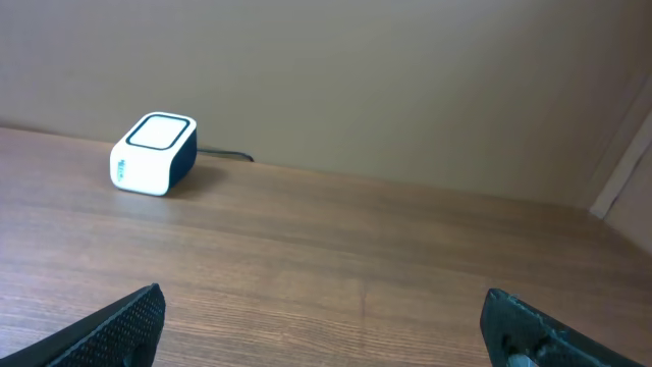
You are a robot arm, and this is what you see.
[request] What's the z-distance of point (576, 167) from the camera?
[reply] Around 61.7 cm.
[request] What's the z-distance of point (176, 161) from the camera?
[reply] Around 47.8 cm.
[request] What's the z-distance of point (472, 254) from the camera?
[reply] Around 45.4 cm.
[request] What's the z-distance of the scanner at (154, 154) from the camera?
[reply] Around 46.1 cm.
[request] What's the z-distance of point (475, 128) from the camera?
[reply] Around 59.3 cm.
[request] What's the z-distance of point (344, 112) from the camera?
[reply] Around 58.9 cm.
